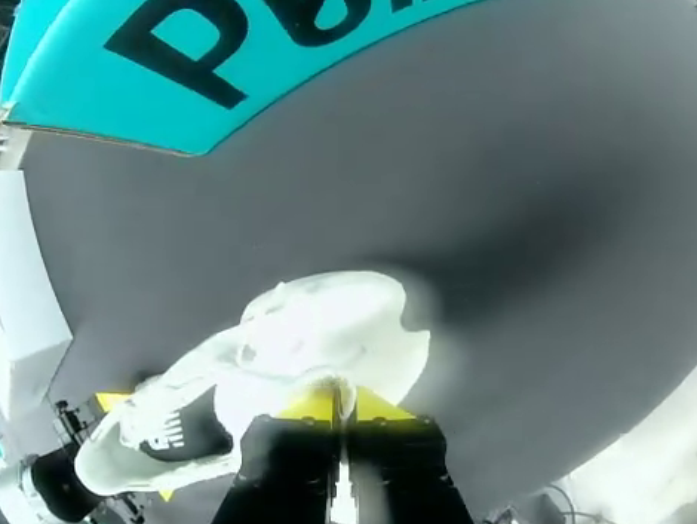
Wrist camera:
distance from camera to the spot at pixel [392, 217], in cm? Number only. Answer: 18.7
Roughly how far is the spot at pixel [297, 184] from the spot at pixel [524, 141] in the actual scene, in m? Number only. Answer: 0.149
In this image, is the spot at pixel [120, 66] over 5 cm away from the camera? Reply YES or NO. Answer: YES
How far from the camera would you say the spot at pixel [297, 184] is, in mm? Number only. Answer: 195
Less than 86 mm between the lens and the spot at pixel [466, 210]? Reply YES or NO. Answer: NO
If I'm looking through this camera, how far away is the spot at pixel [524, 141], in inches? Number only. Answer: 6.5
